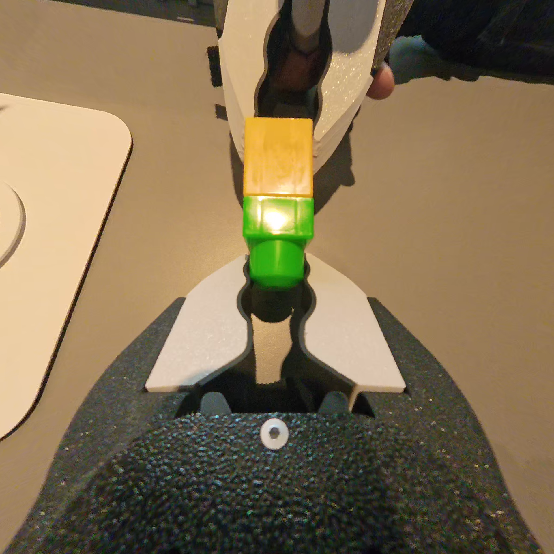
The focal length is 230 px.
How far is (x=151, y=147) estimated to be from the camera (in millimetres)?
180

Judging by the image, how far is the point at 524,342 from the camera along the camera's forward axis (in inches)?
6.48

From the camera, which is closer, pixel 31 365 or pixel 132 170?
pixel 31 365

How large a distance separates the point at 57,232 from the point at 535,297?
0.34 metres

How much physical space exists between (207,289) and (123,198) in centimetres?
12.3

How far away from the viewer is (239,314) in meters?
0.08

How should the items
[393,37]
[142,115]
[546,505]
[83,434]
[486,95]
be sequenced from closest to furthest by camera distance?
[83,434], [393,37], [546,505], [142,115], [486,95]

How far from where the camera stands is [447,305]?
16.7 centimetres

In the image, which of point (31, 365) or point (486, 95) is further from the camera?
point (486, 95)

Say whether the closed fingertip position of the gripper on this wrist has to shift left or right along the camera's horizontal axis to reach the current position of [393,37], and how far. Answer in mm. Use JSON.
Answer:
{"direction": "right", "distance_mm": 57}

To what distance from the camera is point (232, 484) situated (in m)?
0.04

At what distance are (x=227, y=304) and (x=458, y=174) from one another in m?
0.23

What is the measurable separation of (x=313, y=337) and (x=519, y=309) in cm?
19.3

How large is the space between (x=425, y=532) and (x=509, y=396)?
0.18m

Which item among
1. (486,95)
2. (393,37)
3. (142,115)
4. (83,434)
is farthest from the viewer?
(486,95)

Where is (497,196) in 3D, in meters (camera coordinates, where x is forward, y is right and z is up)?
(0.200, 0.190, 0.069)

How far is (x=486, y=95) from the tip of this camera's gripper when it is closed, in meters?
0.29

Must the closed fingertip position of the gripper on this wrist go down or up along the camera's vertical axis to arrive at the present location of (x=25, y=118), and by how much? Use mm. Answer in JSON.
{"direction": "up", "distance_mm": 106}

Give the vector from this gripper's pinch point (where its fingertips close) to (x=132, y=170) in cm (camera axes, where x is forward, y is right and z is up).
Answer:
(3.0, -10.7, 6.8)

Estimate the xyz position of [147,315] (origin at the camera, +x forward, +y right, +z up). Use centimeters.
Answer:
(14.5, -8.1, -2.4)

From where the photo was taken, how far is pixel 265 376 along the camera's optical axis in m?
0.14

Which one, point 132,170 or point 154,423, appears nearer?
point 154,423

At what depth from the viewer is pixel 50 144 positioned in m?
0.17

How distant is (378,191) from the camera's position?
189 mm

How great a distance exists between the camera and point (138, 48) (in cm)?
20.7

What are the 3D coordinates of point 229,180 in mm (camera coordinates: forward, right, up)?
(179, -37, 74)
